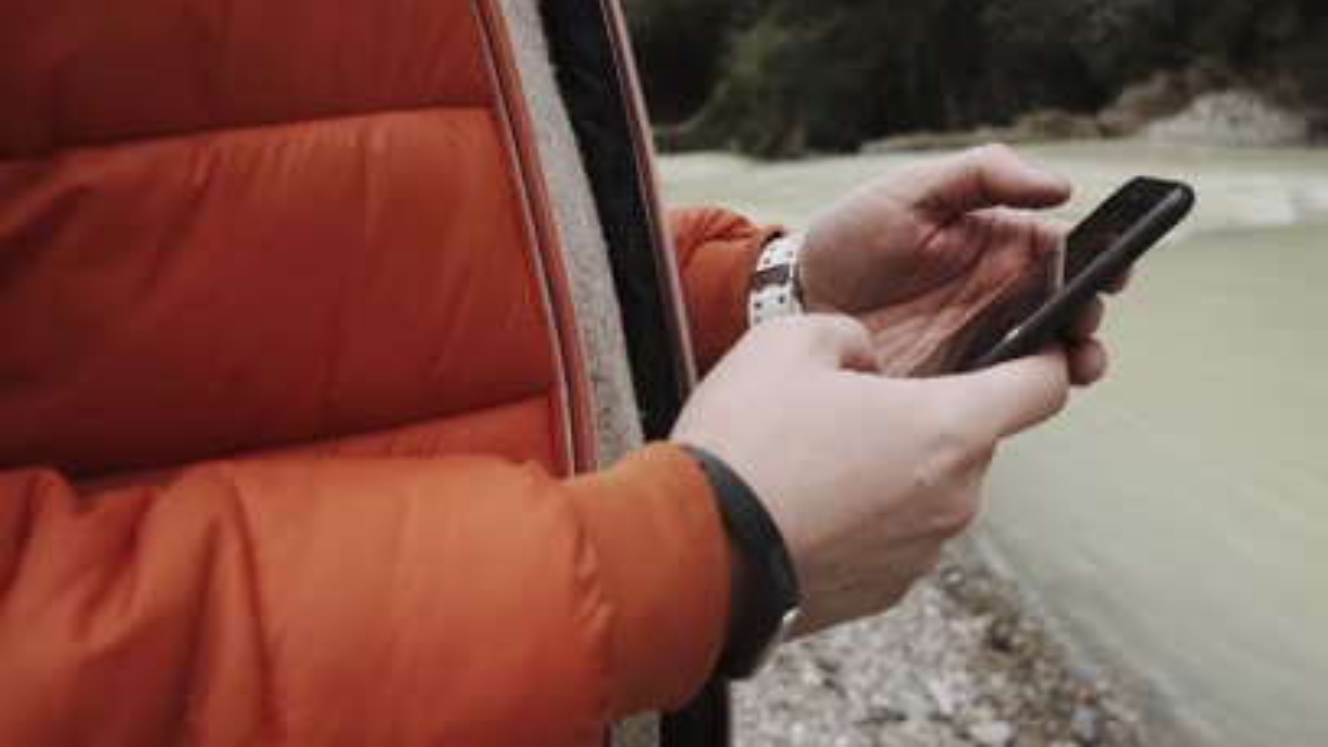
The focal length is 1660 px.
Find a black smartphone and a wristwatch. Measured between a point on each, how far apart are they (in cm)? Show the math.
Black smartphone: at (1065, 278), depth ≈ 64.3 cm
Wristwatch: at (752, 572), depth ≈ 51.5 cm
Gap across the image ≈ 15.3 cm
Depth gap = 64.3 − 51.5 = 12.8 cm
Straight-line distance = √(gap across the image² + depth gap²) = √(15.3² + 12.8²) = 19.9 cm
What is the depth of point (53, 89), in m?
0.534
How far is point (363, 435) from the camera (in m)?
0.600
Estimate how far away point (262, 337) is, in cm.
57.4
